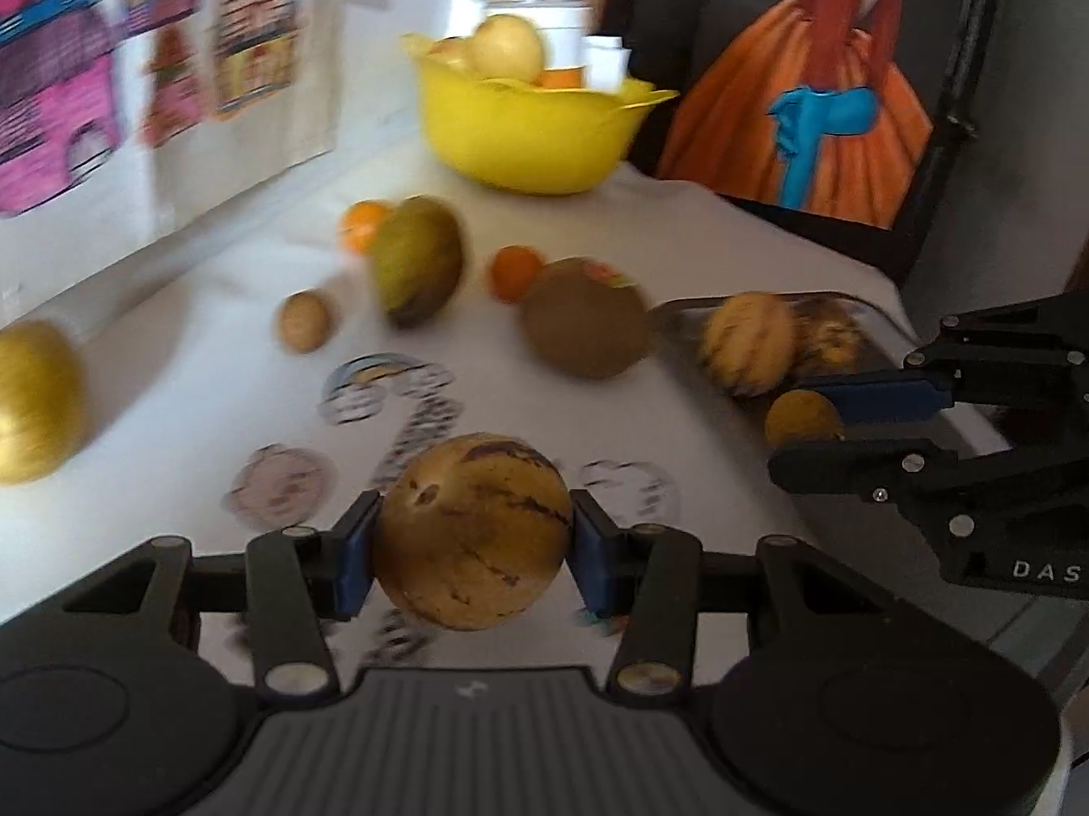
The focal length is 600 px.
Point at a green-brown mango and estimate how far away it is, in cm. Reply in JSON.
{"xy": [420, 260], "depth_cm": 27.6}
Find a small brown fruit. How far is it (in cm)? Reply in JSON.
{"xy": [306, 320], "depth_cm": 25.6}
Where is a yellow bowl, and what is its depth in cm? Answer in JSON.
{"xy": [531, 139], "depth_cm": 40.1}
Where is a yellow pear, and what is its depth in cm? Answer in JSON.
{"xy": [14, 396], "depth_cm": 14.9}
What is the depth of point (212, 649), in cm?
14.8
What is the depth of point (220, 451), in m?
0.209
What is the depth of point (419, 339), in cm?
28.6
